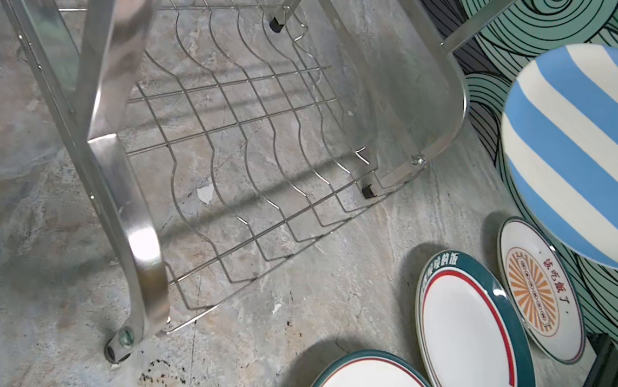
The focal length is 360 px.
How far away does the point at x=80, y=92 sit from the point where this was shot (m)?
0.110 metres
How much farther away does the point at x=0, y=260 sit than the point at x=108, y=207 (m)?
0.086 metres
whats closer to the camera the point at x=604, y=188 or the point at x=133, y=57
the point at x=133, y=57
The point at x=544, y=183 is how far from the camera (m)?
0.324 metres
